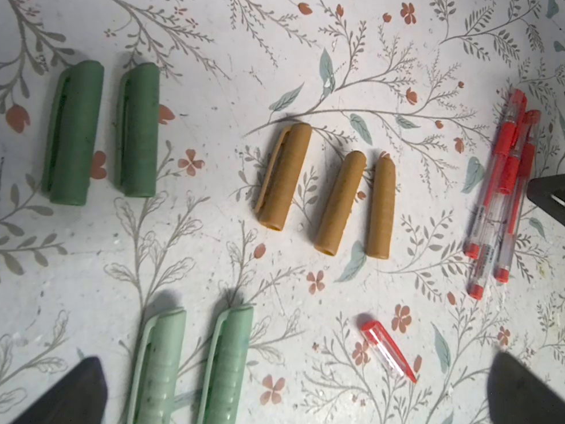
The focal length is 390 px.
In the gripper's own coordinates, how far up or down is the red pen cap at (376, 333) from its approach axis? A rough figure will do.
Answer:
down by 0.10 m
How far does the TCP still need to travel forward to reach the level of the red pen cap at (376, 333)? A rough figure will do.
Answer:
0.10 m
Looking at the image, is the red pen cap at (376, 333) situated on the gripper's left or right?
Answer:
right
